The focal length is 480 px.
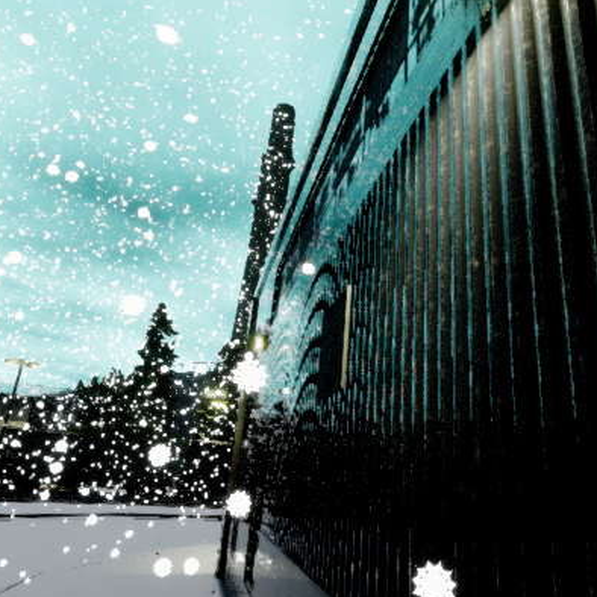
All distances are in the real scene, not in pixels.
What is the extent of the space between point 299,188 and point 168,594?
900 centimetres

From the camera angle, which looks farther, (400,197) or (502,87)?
(400,197)

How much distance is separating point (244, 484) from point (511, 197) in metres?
10.3

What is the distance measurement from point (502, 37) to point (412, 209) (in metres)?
1.17

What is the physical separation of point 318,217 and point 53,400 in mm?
50727

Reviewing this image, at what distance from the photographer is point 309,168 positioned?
8.58m

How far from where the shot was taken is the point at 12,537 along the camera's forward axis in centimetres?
1810

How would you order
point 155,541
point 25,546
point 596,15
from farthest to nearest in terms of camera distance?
point 155,541, point 25,546, point 596,15

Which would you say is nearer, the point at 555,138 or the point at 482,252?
the point at 555,138

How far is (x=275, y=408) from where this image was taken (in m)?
8.31

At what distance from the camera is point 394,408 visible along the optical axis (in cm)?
314

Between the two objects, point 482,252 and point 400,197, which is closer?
point 482,252

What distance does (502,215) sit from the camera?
2.24 m

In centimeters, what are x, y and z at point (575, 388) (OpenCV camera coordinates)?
(95, 31, 161)

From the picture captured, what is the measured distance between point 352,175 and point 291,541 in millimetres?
4405

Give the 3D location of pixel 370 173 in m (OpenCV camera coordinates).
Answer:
(0.70, -1.19, 4.65)

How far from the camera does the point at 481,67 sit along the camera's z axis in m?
2.71

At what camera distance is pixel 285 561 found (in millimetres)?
5613

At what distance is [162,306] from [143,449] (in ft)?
60.0

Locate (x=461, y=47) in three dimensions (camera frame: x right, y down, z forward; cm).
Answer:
(102, -156, 302)

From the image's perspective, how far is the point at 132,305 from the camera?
145 inches

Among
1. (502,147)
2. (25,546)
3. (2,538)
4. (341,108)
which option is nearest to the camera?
(502,147)

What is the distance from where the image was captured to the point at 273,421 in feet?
27.0
